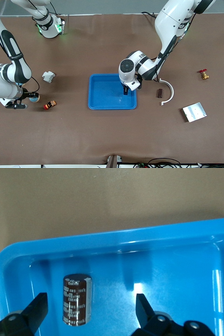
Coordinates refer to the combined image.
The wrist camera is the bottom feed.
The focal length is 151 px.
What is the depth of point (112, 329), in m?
0.178
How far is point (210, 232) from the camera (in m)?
0.133
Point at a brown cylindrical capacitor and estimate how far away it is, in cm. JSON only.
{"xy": [78, 299], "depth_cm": 14.7}
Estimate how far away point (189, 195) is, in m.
0.160
